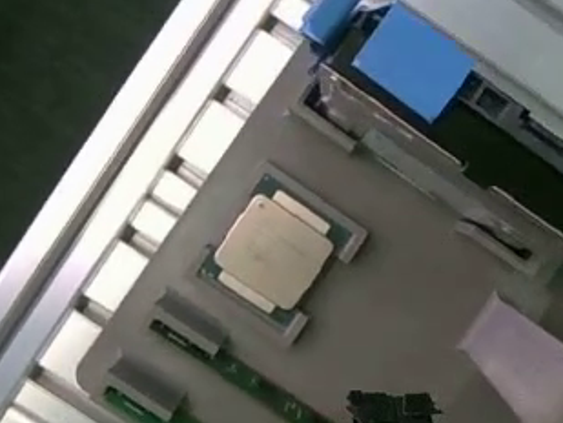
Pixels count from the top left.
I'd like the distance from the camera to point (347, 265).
33.3 centimetres

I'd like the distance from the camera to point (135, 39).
119.4 centimetres

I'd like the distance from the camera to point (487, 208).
22.1 centimetres

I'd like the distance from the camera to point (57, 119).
121.1 centimetres

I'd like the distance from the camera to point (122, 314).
34.6 centimetres

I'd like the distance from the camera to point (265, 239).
32.3 centimetres

